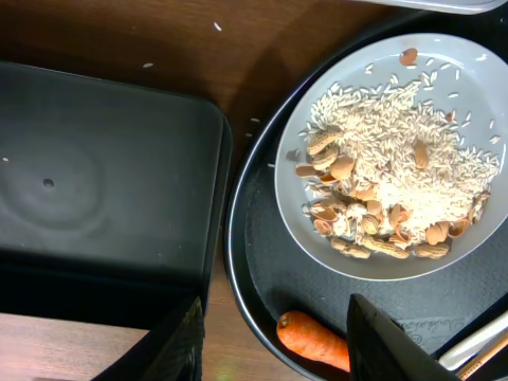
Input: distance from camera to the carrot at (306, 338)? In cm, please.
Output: I'd estimate 29.6 centimetres.
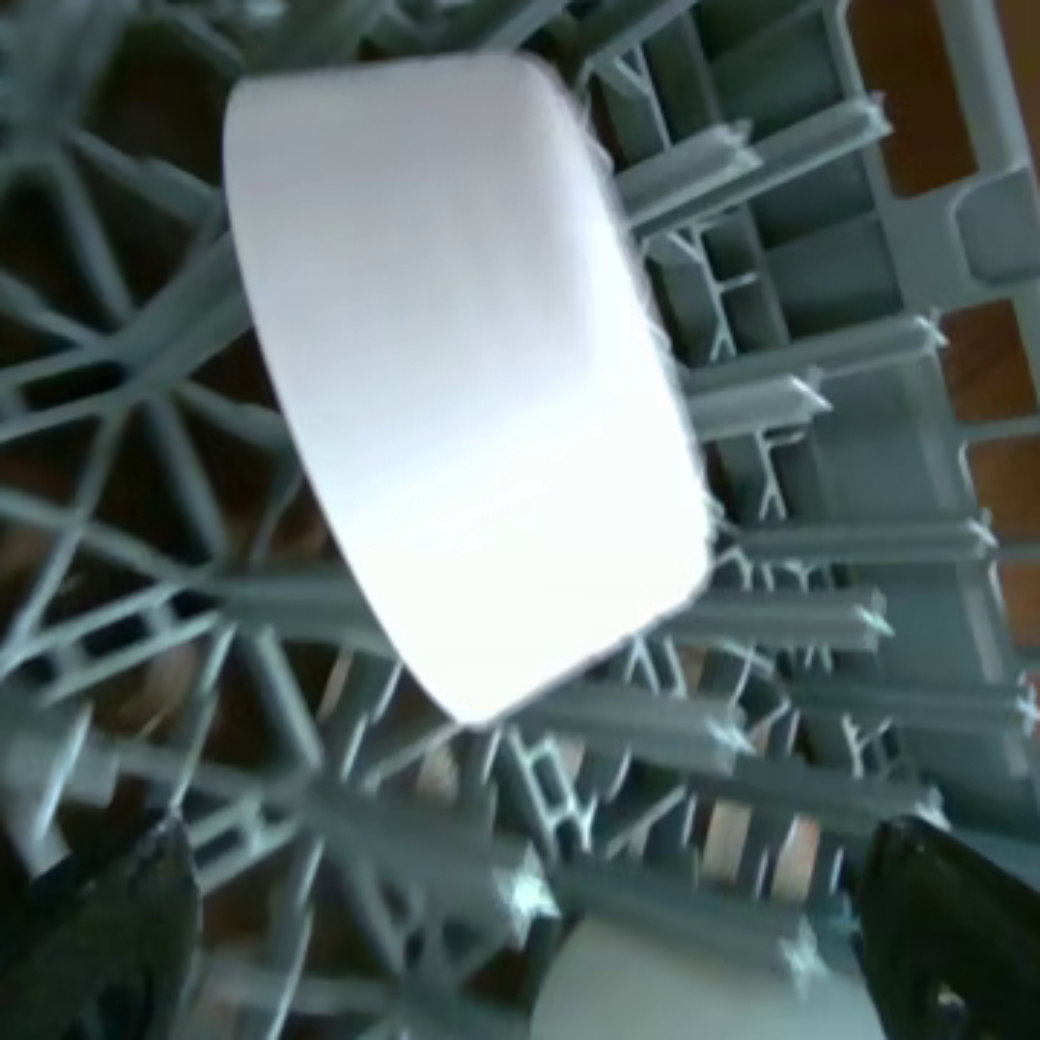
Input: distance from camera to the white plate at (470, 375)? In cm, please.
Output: I'd estimate 12.5 centimetres.
